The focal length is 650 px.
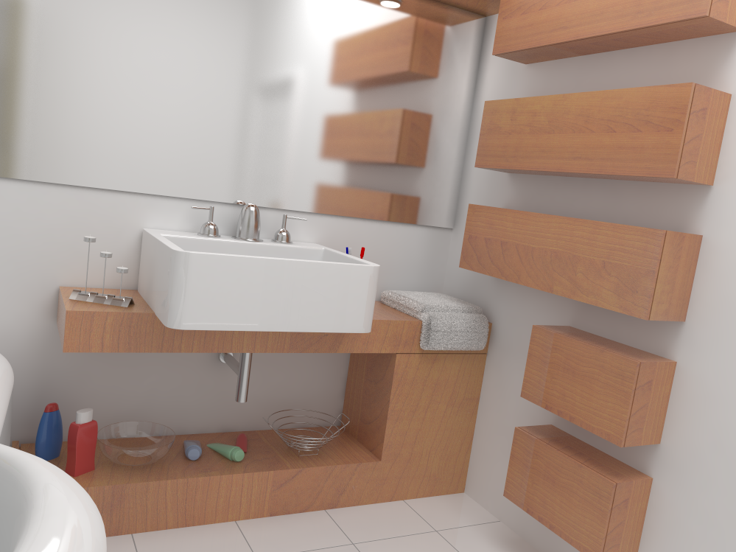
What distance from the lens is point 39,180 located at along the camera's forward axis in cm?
205

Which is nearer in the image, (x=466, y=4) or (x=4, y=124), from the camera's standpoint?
(x=4, y=124)

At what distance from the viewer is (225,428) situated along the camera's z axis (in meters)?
2.51

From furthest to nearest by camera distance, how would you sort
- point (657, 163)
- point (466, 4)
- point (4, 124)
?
1. point (466, 4)
2. point (4, 124)
3. point (657, 163)

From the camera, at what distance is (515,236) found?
223 cm

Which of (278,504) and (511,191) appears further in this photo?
(511,191)

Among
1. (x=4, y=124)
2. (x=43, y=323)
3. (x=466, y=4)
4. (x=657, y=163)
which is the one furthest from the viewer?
(x=466, y=4)

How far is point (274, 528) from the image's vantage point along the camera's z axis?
2.19 meters

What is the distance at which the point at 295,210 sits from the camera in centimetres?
247

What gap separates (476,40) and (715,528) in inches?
77.5

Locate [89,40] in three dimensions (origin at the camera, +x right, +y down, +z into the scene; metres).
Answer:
(-0.87, -0.74, 2.05)

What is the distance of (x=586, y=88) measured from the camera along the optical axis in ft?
7.25

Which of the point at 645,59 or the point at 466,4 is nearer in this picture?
the point at 645,59

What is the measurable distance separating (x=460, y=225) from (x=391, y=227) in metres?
0.31

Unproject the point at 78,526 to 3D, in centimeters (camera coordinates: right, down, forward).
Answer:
(-40, 35, 90)

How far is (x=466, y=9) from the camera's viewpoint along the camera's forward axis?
2644mm

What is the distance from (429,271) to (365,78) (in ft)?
2.78

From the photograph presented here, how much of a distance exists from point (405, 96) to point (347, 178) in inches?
16.2

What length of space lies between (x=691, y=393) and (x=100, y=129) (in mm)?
1955

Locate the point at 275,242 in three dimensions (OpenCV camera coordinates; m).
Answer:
(-0.33, -0.12, 2.36)

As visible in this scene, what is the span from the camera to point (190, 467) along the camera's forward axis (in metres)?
2.17

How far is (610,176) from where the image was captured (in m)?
1.97

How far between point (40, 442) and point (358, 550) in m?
1.07
